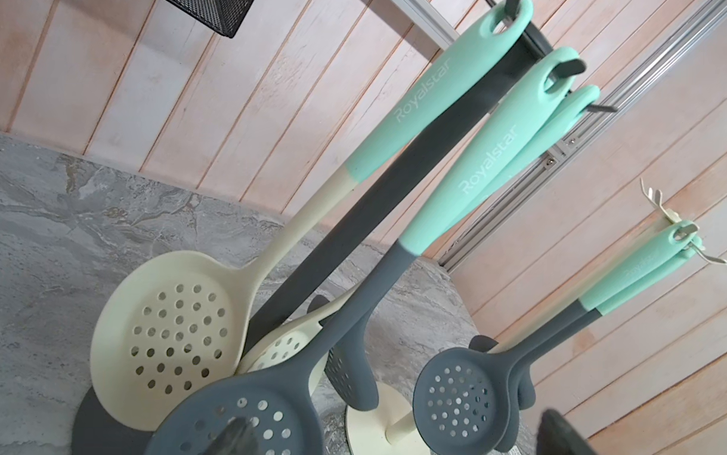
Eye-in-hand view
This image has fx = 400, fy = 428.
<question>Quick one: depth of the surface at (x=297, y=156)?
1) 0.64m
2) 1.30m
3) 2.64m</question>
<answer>1</answer>
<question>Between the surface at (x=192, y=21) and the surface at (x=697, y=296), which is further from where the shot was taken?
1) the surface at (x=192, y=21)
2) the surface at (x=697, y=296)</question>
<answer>2</answer>
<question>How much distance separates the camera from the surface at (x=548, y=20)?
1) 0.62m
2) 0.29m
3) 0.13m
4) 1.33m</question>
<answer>1</answer>
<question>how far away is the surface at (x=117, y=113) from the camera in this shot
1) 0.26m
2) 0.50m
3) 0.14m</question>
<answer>2</answer>
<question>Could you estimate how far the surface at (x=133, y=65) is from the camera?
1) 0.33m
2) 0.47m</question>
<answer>2</answer>
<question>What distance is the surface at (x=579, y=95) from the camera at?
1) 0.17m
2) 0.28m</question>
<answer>1</answer>
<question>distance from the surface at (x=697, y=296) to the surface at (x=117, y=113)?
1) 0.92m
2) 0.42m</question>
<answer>1</answer>
